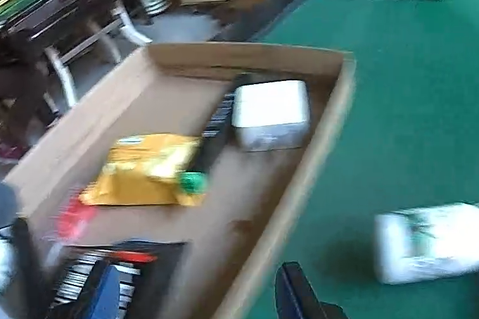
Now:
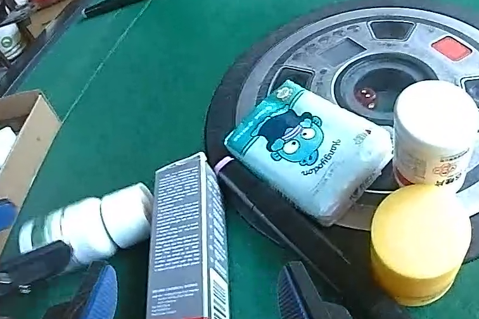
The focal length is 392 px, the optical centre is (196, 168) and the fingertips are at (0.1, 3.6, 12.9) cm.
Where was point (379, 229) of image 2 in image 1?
out of view
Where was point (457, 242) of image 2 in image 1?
out of view
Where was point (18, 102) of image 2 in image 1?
[318, 57]
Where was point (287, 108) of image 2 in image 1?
out of view
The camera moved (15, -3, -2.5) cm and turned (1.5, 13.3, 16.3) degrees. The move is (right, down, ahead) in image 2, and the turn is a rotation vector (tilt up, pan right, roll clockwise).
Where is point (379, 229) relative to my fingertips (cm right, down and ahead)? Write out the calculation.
In image 1: out of view, so can't triangulate
Estimated depth ≈ 13.0 cm
Right of the camera ≈ 6.7 cm
Down from the camera ≈ 2.2 cm
From the fingertips = (right, down, depth) - fingertips = (6.7, 2.2, 13.0) - (0.1, 3.6, 12.9) = (6.6, -1.4, 0.1) cm
Would the fingertips close on that exact spot? no
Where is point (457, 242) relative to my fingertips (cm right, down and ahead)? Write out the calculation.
In image 1: out of view, so can't triangulate
Estimated depth ≈ 11.2 cm
Right of the camera ≈ 9.1 cm
Down from the camera ≈ 2.6 cm
From the fingertips = (right, down, depth) - fingertips = (9.1, 2.6, 11.2) - (0.1, 3.6, 12.9) = (9.0, -1.0, -1.7) cm
Would the fingertips close on that exact spot? no
